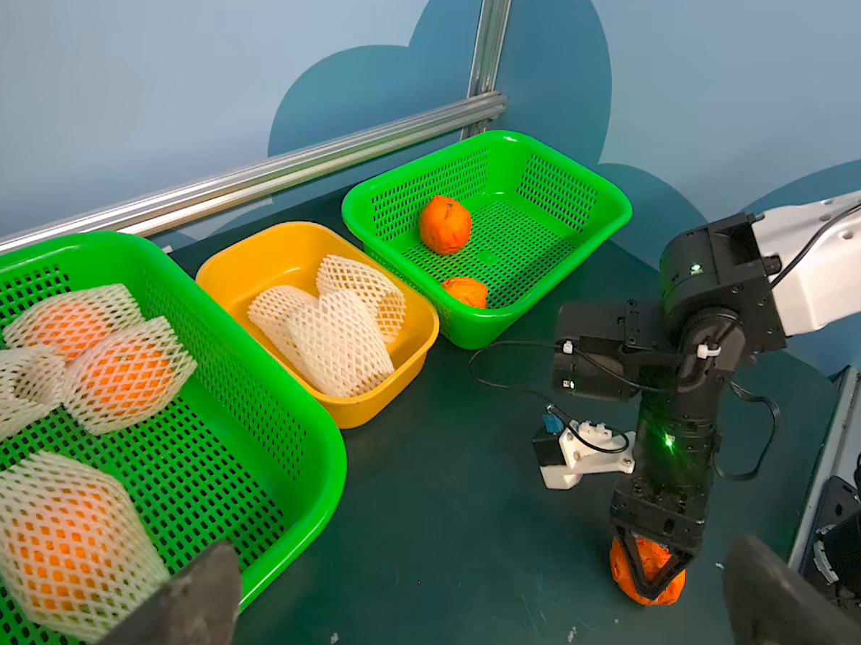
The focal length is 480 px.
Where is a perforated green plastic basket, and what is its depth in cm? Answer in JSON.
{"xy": [546, 208], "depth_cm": 74.9}
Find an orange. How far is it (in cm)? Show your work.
Pixel: (445, 221)
Edges: (425, 208), (466, 245)
Size in pixels = √((466 - 425)² + (245 - 208)²) = 55 px
Real size ≈ 7.1 cm
Depth = focal length · real size / size in pixels = 480 · 7.1 / 55 = 62.0 cm
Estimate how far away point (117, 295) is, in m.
0.440
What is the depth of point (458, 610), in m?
0.384
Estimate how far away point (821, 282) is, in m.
0.275
